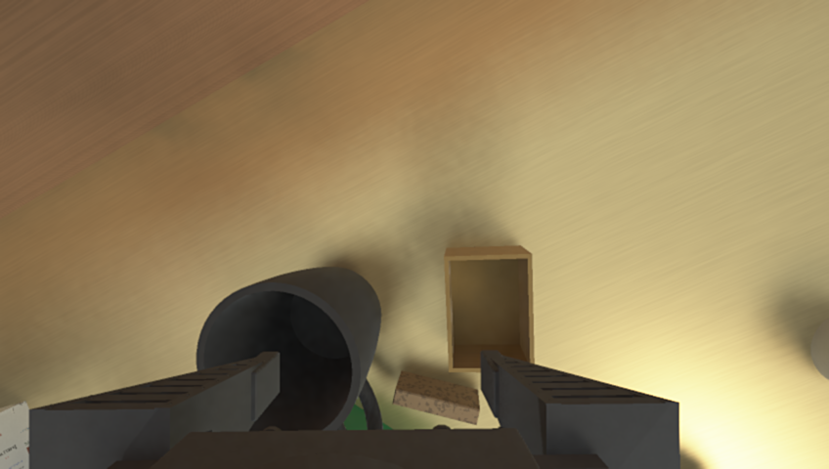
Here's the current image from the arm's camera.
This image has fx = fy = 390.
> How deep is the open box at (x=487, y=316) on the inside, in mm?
37 mm
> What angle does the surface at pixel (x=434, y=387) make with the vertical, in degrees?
0 degrees
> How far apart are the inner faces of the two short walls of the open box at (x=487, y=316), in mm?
64 mm
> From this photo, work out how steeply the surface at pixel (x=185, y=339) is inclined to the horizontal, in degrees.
0 degrees
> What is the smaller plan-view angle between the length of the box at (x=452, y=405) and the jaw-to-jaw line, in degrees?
11 degrees
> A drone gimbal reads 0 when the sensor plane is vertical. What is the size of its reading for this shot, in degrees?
82 degrees
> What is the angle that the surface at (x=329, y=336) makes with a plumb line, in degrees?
90 degrees
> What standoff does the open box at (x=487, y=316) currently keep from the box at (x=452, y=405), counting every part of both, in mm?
25 mm
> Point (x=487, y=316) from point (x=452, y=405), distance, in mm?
60 mm
